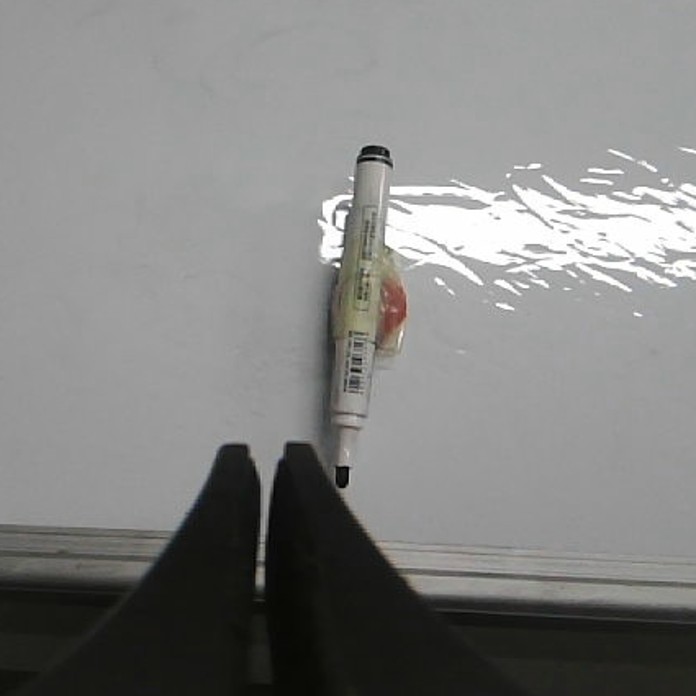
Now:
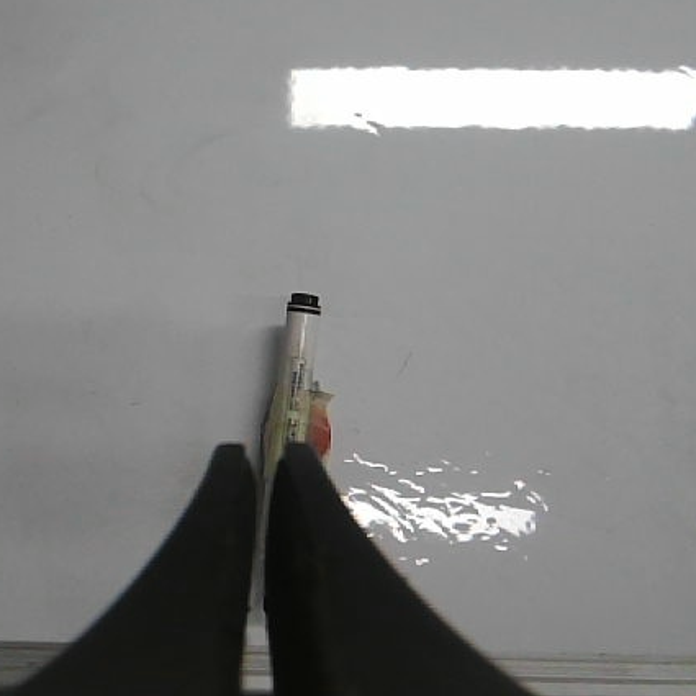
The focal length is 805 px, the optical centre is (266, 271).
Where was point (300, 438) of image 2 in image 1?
[375, 289]
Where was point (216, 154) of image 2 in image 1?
[276, 47]
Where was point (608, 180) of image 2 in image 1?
[690, 68]
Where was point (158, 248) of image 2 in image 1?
[215, 130]
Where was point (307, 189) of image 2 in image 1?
[370, 77]
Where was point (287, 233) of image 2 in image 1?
[351, 116]
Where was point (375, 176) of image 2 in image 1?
[442, 65]
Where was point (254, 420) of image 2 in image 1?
[321, 294]
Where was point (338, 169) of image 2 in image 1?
[402, 59]
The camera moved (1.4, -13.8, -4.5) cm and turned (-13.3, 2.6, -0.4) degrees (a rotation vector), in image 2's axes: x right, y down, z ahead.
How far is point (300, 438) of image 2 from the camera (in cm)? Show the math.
Match in image 1: (375, 289)
Lens distortion: small
With the camera's turn undone = (375, 289) rotated by (13.3, -2.6, 0.4) degrees = (340, 101)
Parallax in y = 101 - 438 = -337 px
Pixels from centre = 101 - 271 = -170 px
Depth = (focal length · move down - pixels from centre · move ahead) / parallax = (805 · (-13.8) - (-170) · (-4.5)) / (-337) = (-11109 - 765) / (-337) = -11874 / (-337) = 35.2 cm
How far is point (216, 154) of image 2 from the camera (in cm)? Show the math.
Match in image 1: (276, 47)
Lens distortion: small
With the camera's turn undone = (276, 47) rotated by (13.3, -2.6, 0.4) degrees = (241, -173)
Parallax in y = -173 - 154 = -327 px
Pixels from centre = -173 - 271 = -444 px
Depth = (focal length · move down - pixels from centre · move ahead) / parallax = (805 · (-13.8) - (-444) · (-4.5)) / (-327) = (-11109 - 1998) / (-327) = -13107 / (-327) = 40.1 cm
